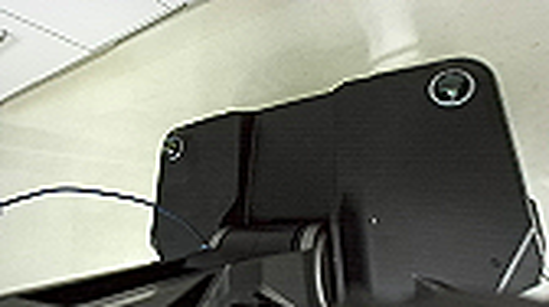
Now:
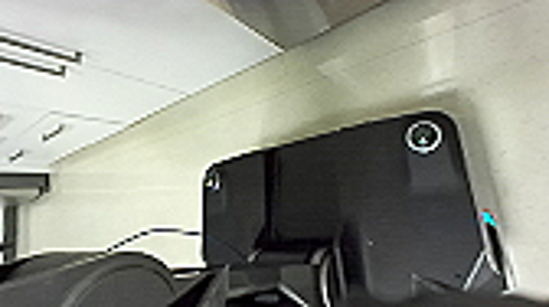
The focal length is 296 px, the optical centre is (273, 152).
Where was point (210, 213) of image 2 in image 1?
[167, 187]
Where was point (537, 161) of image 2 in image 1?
out of view
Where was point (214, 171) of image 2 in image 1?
[175, 136]
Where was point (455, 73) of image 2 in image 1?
[465, 45]
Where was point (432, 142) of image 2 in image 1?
[464, 94]
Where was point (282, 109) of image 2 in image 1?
[263, 80]
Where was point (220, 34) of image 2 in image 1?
out of view
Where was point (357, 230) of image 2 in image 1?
[360, 205]
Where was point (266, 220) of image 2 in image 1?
[238, 195]
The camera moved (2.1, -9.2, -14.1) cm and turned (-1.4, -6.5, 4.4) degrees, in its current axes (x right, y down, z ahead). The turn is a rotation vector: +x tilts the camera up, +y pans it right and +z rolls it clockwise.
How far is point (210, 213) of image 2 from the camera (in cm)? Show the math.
Same point in image 1: (167, 187)
Lens distortion: small
With the camera's turn undone = (167, 187) rotated by (1.4, 6.5, -4.4) degrees = (206, 185)
Parallax in y = 185 - 213 = -28 px
Pixels from centre = 185 - 152 = 33 px
Depth = (focal length * move down - pixels from centre * move ahead) / parallax = (296 * (-9.2) - 33 * (-14.1)) / (-28) = (-2723.2 - (-465.3)) / (-28) = -2257.9 / (-28) = 80.6 cm
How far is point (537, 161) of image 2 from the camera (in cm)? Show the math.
Same point in image 1: out of view, so can't triangulate
Depth by eye ~ 63.1 cm
